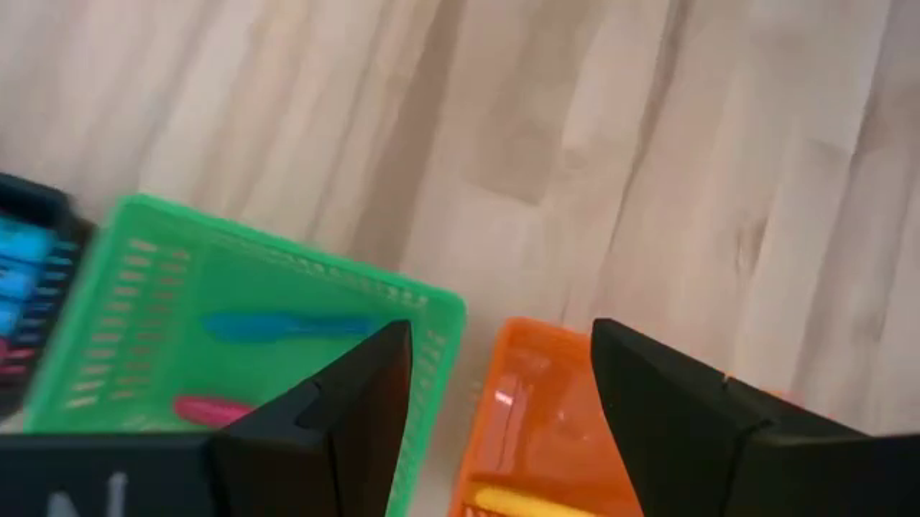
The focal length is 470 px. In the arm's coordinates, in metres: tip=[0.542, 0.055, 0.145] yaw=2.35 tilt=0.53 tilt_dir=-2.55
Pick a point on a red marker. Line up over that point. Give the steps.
Red marker: pixel (212, 411)
Spot straight below the gripper: (464, 343)
Offset right in the image ≈ -0.121 m
Offset up in the image ≈ -0.033 m
Image right, in the arm's axes = (cos(yaw), sin(yaw)) = (cos(2.35), sin(2.35)) = (-0.703, 0.711)
Image up, in the arm's axes = (-sin(yaw), cos(yaw)) = (-0.711, -0.703)
Move = offset right × image right + offset up × image up = -0.121 × (-0.703, 0.711) + (-0.033) × (-0.711, -0.703) = (0.109, -0.063) m
Goal = tip + move = (0.542, 0.055) + (0.109, -0.063) = (0.651, -0.008) m
Distance to move = √(0.109² + (-0.063)²) = 0.126 m
Lined up before moving (within 0.02 m)? 0.126 ≥ 0.02, so no
